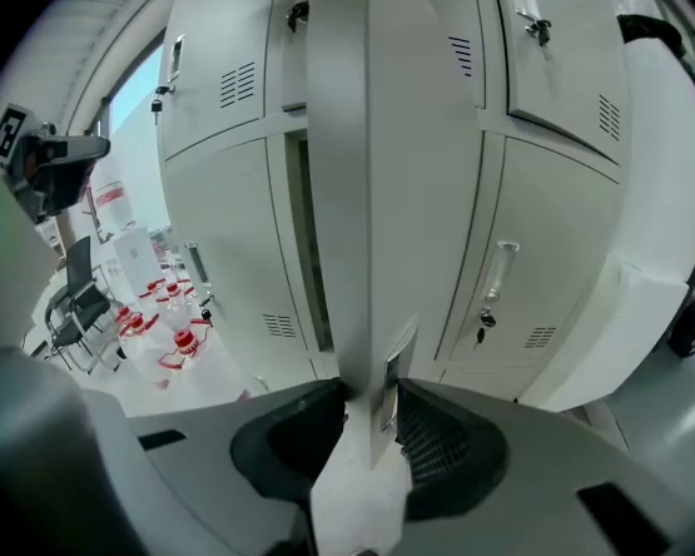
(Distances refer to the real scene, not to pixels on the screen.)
The Euclidean distance from the spot at pixel (244,262) to the spot at pixel (296,140) measures 23.6 cm.
distance from the spot at pixel (266,293) to the spot at pixel (208,159) is roughly 27.5 cm
In camera coordinates, the spot at pixel (266,293) has a depth of 37.9 cm.
As for the spot at pixel (307,357) and the spot at pixel (208,159), the farther away is the spot at pixel (307,357).
Comparing the spot at pixel (264,224) with the spot at pixel (213,278), the nearer to the camera is the spot at pixel (264,224).
